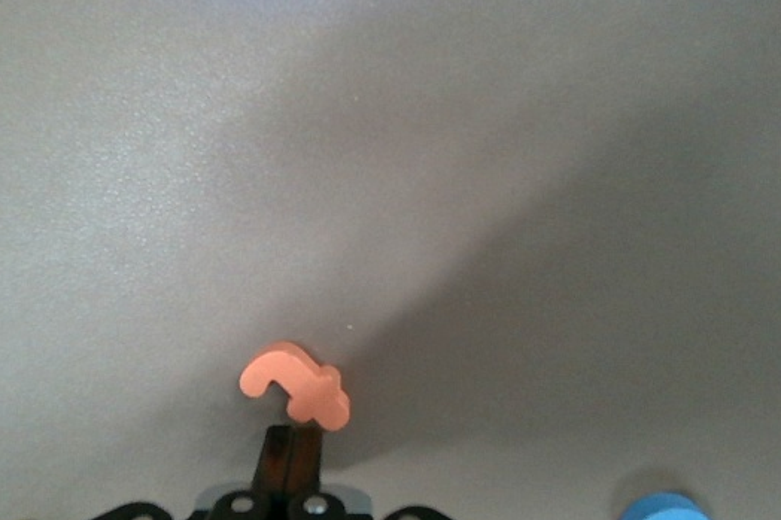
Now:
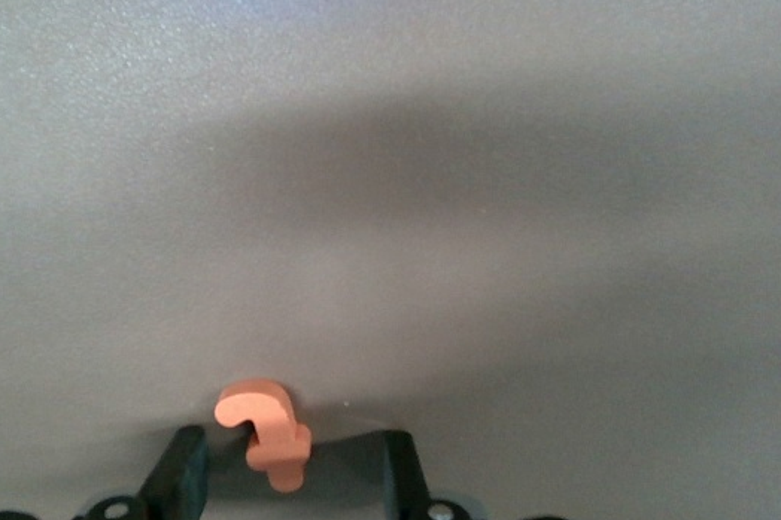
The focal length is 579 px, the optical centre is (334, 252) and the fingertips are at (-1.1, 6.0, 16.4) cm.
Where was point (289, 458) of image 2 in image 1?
[328, 398]
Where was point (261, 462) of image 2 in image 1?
[301, 411]
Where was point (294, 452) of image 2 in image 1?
[329, 391]
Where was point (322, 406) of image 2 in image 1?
[336, 341]
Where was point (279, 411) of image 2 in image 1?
[296, 363]
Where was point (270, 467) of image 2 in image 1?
[312, 412]
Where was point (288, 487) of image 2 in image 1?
[338, 424]
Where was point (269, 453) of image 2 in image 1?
[303, 400]
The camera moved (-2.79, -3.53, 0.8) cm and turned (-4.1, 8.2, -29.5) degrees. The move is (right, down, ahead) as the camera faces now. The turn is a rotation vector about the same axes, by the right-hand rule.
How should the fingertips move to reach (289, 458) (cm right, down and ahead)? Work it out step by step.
Same point in image 1: (328, 398)
Lens distortion: small
With the camera's turn undone = (328, 398) rotated by (4.1, -8.2, 29.5) degrees = (187, 316)
Shift in y = 316 - 458 = -142 px
Pixels from centre = 316 - 252 = 64 px
Depth = (focal length * move down - pixels from centre * move ahead) / shift = (579 * (-3.53) - 64 * 0.8) / (-142) = (-2043.87 - 51.2) / (-142) = -2095.07 / (-142) = 14.8 cm
Right of the camera = (x - centre x) * depth / focal length = (289 - 334) * 14.8 / 579 = -1.2 cm
Down from the camera = (y - centre y) * depth / focal length = (458 - 252) * 14.8 / 579 = 5.3 cm
Offset = (right, down, depth) - fingertips = (-1.2, 5.3, 14.8) - (-1.1, 6.0, 16.4) = (-0.1, -0.7, -1.6) cm
Between the fingers? yes
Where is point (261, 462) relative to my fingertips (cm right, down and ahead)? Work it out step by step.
Same point in image 1: (301, 411)
Lens distortion: small
With the camera's turn undone = (301, 411) rotated by (4.1, -8.2, 29.5) degrees = (156, 315)
Shift in y = 315 - 462 = -147 px
Pixels from centre = 315 - 252 = 63 px
Depth = (focal length * move down - pixels from centre * move ahead) / shift = (579 * (-3.53) - 63 * 0.8) / (-147) = (-2043.87 - 50.4) / (-147) = -2094.27 / (-147) = 14.2 cm
Right of the camera = (x - centre x) * depth / focal length = (261 - 334) * 14.2 / 579 = -1.8 cm
Down from the camera = (y - centre y) * depth / focal length = (462 - 252) * 14.2 / 579 = 5.2 cm
Offset = (right, down, depth) - fingertips = (-1.8, 5.2, 14.2) - (-1.1, 6.0, 16.4) = (-0.7, -0.8, -2.2) cm
Between the fingers? maybe
